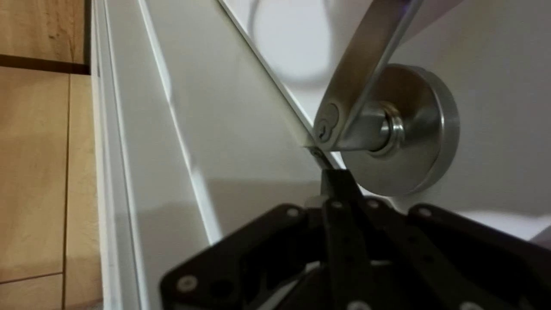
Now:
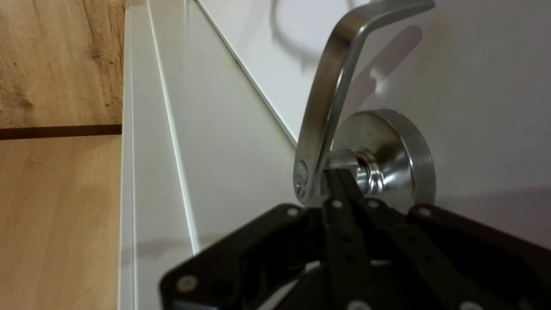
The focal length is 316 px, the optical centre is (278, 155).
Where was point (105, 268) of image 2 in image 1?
[45, 217]
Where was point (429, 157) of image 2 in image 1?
[457, 117]
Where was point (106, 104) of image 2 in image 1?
[51, 36]
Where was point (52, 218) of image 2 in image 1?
out of view
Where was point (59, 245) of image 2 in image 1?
out of view
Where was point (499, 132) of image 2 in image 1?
[542, 95]
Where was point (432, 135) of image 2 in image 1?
[464, 95]
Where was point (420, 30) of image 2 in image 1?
out of view
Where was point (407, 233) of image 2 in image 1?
on the gripper
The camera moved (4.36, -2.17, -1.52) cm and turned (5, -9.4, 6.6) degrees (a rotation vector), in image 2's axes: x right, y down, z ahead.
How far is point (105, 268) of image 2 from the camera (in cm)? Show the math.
Match in image 1: (45, 217)
Lens distortion: small
Corrected for the turn = (45, 217) rotated by (-5, 9.4, -6.6) degrees = (122, 261)
Parallax in x = 122 - 105 = 17 px
Pixels from centre = 122 - 278 = -156 px
Depth = (focal length · move right - pixels from centre · move ahead) / parallax = (316 · 4.36 - (-156) · (-1.52)) / 17 = (1377.76 - 237.12) / 17 = 1140.64 / 17 = 67.1 cm
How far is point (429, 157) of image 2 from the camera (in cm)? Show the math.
Match in image 1: (457, 117)
Lens distortion: small
Corrected for the turn = (457, 117) rotated by (-5, 9.4, -6.6) degrees = (526, 116)
Parallax in x = 526 - 429 = 97 px
Pixels from centre = 526 - 278 = 248 px
Depth = (focal length · move right - pixels from centre · move ahead) / parallax = (316 · 4.36 - 248 · (-1.52)) / 97 = (1377.76 - (-376.96)) / 97 = 1754.72 / 97 = 18.1 cm
